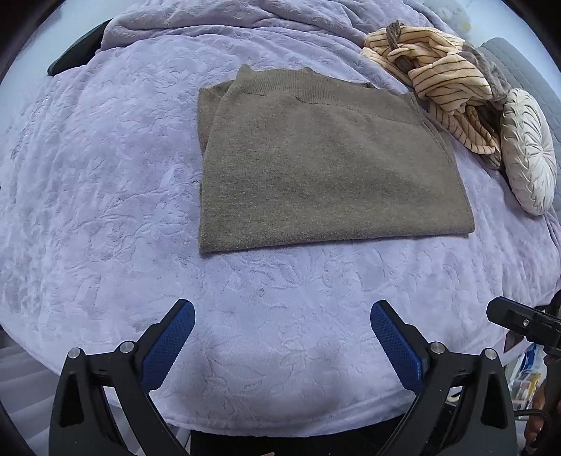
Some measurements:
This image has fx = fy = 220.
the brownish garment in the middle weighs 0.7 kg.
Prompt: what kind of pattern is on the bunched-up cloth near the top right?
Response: it has stripes, with dark lines running across a yellowish tan fabric.

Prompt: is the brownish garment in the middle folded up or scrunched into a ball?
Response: it's folded and lying fairly flat.

Prompt: Is the lavender bedspread at (105,210) at less than 10 cm from the camera? (yes/no)
Response: No.

Prompt: How far would I have to move to get from the lavender bedspread at (105,210) to the spot at (100,225) in a straight line, in centimetres?
Response: 2.0 cm.

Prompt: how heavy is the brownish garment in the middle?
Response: it weighs 0.7 kg.

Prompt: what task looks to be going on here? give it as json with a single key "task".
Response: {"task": "folding clothes on a bed"}

